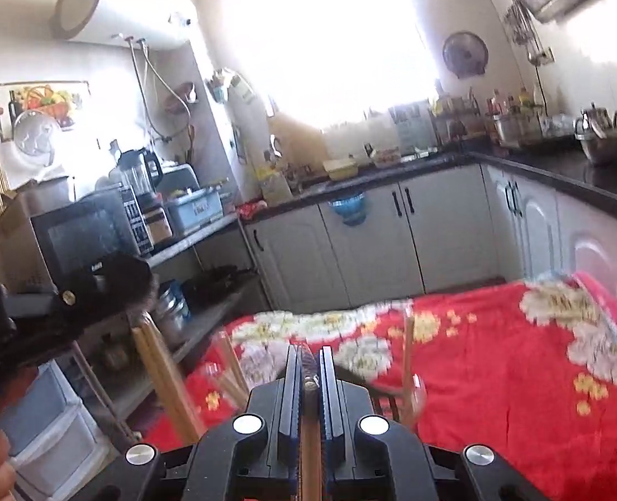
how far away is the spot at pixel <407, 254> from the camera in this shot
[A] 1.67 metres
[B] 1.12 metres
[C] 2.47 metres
A
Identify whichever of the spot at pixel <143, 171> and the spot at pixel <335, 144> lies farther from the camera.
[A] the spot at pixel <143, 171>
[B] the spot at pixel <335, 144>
B
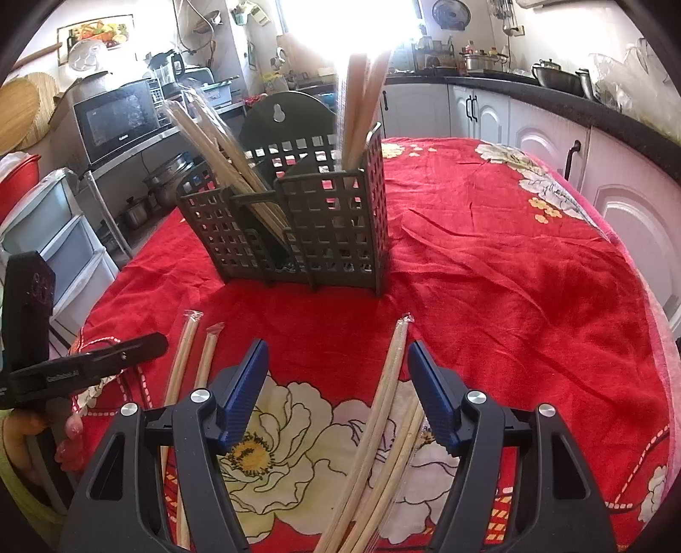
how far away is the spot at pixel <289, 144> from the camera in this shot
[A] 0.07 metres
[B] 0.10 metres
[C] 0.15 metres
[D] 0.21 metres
D
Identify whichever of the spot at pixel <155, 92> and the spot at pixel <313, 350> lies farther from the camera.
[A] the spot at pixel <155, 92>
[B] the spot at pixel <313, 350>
A
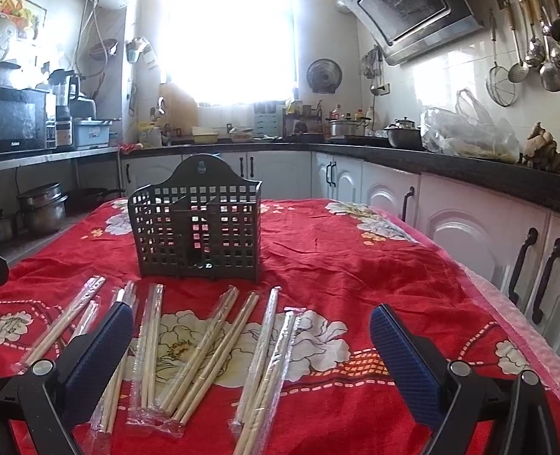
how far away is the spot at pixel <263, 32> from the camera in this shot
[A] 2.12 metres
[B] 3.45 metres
A
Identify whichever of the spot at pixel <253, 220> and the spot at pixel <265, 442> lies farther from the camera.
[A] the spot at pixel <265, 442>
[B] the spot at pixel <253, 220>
B
